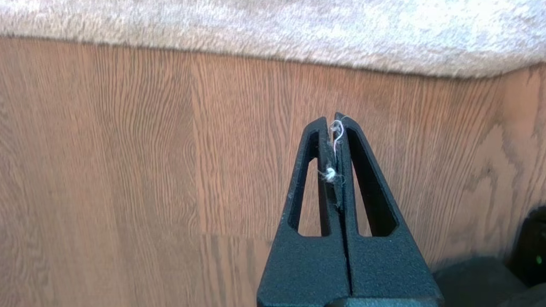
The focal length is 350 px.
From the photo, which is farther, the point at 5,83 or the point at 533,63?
the point at 5,83

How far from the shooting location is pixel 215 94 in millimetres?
457

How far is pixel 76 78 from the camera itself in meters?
0.472

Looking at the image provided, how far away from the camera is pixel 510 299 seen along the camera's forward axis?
33.3cm

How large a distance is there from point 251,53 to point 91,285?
0.518 m

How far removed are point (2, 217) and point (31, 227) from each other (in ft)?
0.156

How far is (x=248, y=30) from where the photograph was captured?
1.329 feet

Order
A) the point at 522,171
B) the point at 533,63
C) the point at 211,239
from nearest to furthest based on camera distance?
the point at 533,63, the point at 522,171, the point at 211,239

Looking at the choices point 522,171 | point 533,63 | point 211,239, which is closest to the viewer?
point 533,63

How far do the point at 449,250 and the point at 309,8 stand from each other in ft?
1.360

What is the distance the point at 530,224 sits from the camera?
0.456 metres

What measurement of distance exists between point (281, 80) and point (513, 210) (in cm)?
38.5

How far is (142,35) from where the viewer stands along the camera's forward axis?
0.425 meters

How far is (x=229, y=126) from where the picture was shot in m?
0.474

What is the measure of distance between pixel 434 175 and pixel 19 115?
0.585 m

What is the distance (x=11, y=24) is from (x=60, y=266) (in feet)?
1.336

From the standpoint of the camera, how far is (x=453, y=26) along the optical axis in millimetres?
356

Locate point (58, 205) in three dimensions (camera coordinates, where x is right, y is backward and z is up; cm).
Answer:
(-33.7, -57.4, -8.2)

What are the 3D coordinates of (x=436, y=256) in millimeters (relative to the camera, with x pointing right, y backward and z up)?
(257, -527, -161)

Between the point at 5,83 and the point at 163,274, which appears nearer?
the point at 5,83

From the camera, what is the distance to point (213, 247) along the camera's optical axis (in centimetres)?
57.1

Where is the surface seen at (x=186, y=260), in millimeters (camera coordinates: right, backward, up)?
(-141, -590, -177)

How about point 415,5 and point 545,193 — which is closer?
point 415,5
